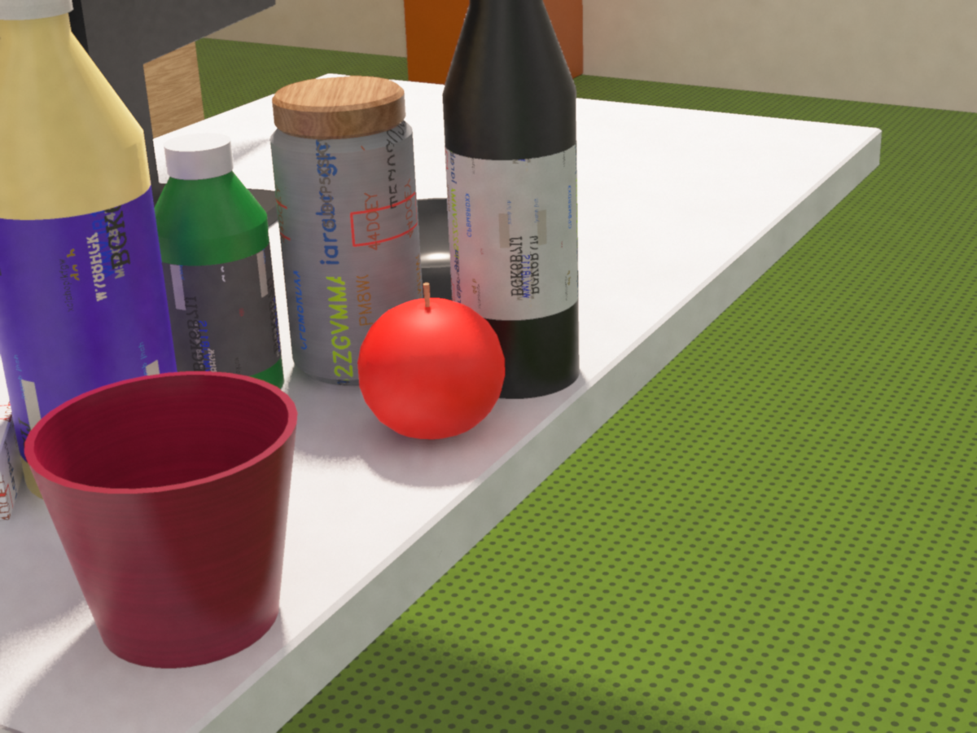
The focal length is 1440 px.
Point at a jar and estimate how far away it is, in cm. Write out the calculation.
Pixel: (343, 215)
Edge pixels: (280, 238), (418, 223)
Apparent size = sqrt((418 - 280)^2 + (238 - 223)^2) = 139 px
True size: about 6.4 cm
Distance from the camera = focal length * true size / apparent size = 1440 * 6.4 / 139 = 66.3 cm
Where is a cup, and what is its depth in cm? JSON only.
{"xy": [179, 540], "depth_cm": 45.8}
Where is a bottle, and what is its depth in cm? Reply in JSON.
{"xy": [216, 264], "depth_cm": 64.2}
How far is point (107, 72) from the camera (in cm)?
81.4
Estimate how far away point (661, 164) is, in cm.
100.5
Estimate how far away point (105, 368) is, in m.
0.57
